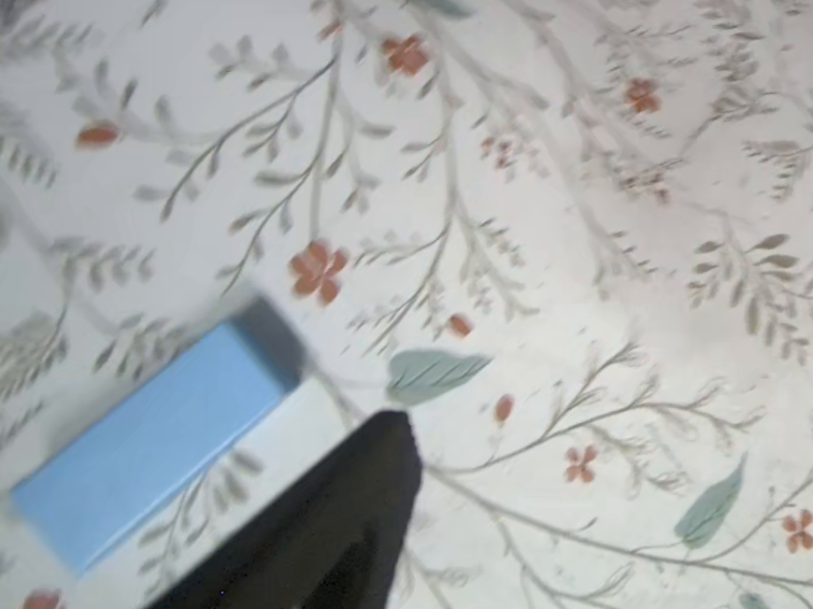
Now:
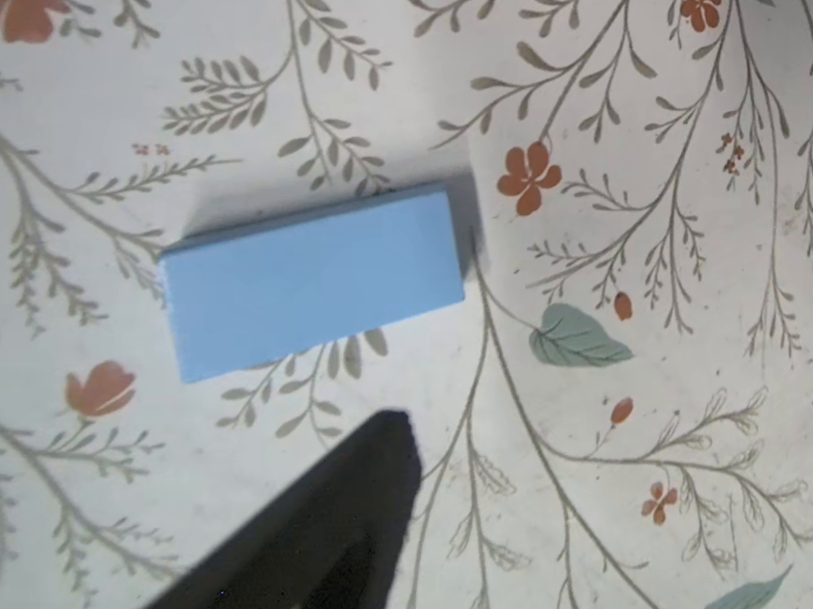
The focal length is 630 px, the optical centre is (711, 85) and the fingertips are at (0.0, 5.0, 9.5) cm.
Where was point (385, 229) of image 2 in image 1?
[184, 377]
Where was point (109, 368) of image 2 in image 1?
[36, 597]
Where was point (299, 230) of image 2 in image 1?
[109, 415]
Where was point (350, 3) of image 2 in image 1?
[97, 227]
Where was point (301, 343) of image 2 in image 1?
[157, 495]
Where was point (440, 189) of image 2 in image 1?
[221, 322]
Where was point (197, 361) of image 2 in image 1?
[73, 553]
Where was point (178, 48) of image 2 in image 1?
out of view
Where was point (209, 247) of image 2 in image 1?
[43, 466]
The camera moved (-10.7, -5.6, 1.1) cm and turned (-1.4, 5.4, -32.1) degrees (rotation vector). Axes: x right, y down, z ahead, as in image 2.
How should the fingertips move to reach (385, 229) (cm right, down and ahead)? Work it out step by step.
Match in image 1: (184, 377)
Lens distortion: small
With the camera's turn undone = (184, 377) rotated by (1.4, -5.4, 32.1) degrees = (-2, 17)
Parallax in x = -2 - 385 = -387 px
Pixels from centre = -2 - 711 = -713 px
Depth = (focal length × move right - pixels from centre × move ahead) / parallax = (630 × (-10.7) - (-713) × 1.1) / (-387) = (-6741 - (-784.3)) / (-387) = -5956.7 / (-387) = 15.4 cm
Right of the camera ≈ -8.0 cm
Down from the camera ≈ 3.3 cm
Offset = (right, down, depth) - fingertips = (-8.0, 3.3, 15.4) - (0.0, 5.0, 9.5) = (-8.0, -1.7, 5.9) cm
If I closed now, would that point be between the fingertips? no
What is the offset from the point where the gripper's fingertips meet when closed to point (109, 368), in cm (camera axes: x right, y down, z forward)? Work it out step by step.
Match in image 1: (36, 597)
Lens distortion: small
With the camera's turn undone = (36, 597) rotated by (1.4, -5.4, 32.1) degrees = (-292, 136)
Parallax in x = -292 - 109 = -401 px
Pixels from centre = -292 - 711 = -1003 px
Depth = (focal length × move right - pixels from centre × move ahead) / parallax = (630 × (-10.7) - (-1003) × 1.1) / (-401) = (-6741 - (-1103.3)) / (-401) = -5637.7 / (-401) = 14.1 cm
Right of the camera ≈ -13.5 cm
Down from the camera ≈ 6.0 cm
Offset = (right, down, depth) - fingertips = (-13.5, 6.0, 14.1) - (0.0, 5.0, 9.5) = (-13.5, 1.0, 4.6) cm
If I closed now, would that point be between the fingertips? no
